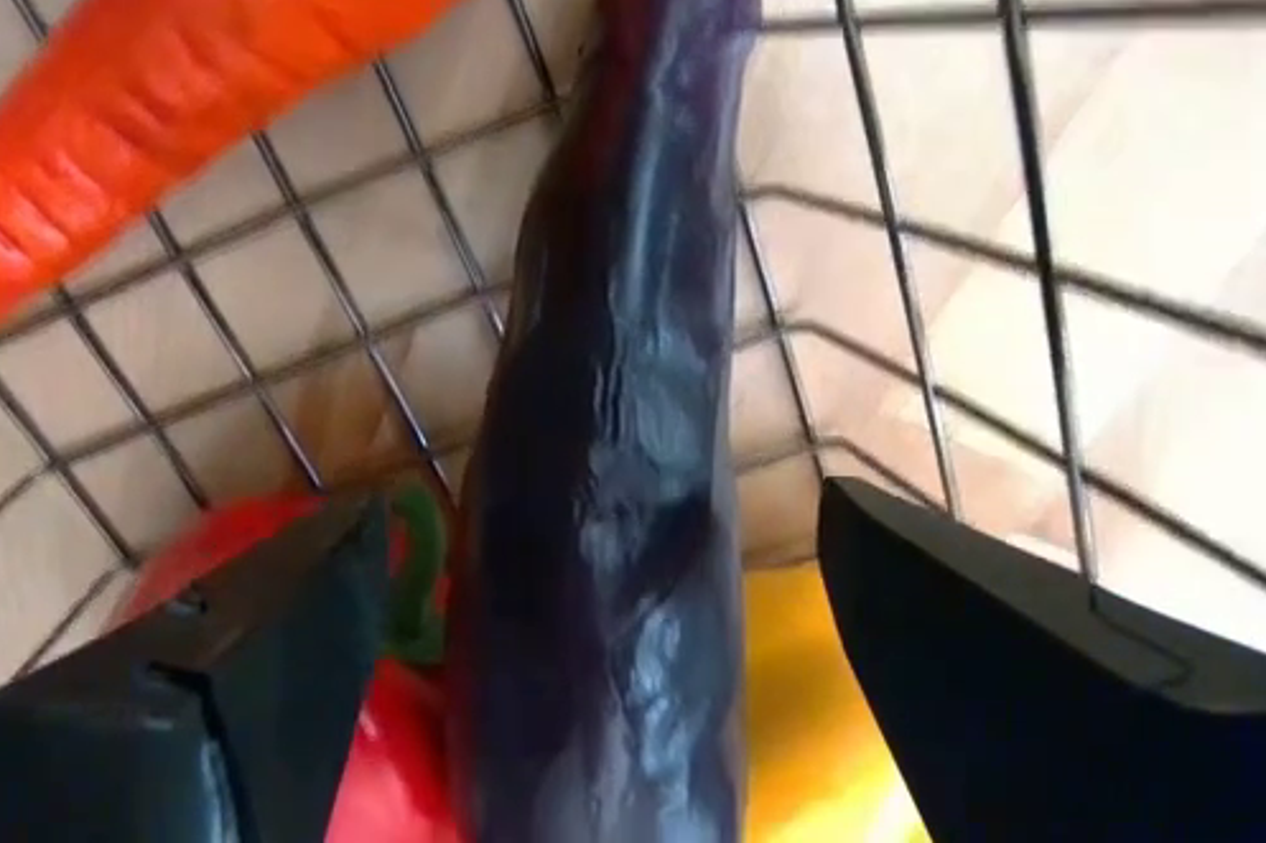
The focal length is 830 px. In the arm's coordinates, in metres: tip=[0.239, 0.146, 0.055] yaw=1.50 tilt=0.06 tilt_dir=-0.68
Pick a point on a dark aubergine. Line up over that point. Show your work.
Dark aubergine: pixel (610, 436)
Going straight down, the gripper lands at: (598, 525)
Error right in the picture ≈ 0.001 m
Error up in the picture ≈ 0.011 m
Picture right, in the arm's axes = (cos(yaw), sin(yaw)) = (cos(1.50), sin(1.50)) = (0.071, 0.997)
Picture up, in the arm's axes = (-sin(yaw), cos(yaw)) = (-0.997, 0.071)
Move = error right × picture right + error up × picture up = 0.001 × (0.071, 0.997) + 0.011 × (-0.997, 0.071) = (-0.011, 0.002) m
Target = tip + move = (0.239, 0.146) + (-0.011, 0.002) = (0.228, 0.148) m
Distance to move = √((-0.011)² + 0.002²) = 0.011 m
Lined up before the move (within 0.02 m)? 0.011 < 0.02, so yes
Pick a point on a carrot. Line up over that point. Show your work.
Carrot: pixel (161, 103)
Going straight down, the gripper lands at: (598, 525)
Error right in the picture ≈ -0.062 m
Error up in the picture ≈ 0.051 m
Picture right, in the arm's axes = (cos(yaw), sin(yaw)) = (cos(1.50), sin(1.50)) = (0.071, 0.997)
Picture up, in the arm's axes = (-sin(yaw), cos(yaw)) = (-0.997, 0.071)
Move = error right × picture right + error up × picture up = -0.062 × (0.071, 0.997) + 0.051 × (-0.997, 0.071) = (-0.055, -0.058) m
Target = tip + move = (0.239, 0.146) + (-0.055, -0.058) = (0.184, 0.088) m
Distance to move = √((-0.055)² + (-0.058)²) = 0.080 m
Lined up before the move (within 0.02 m)? 0.080 ≥ 0.02, so no
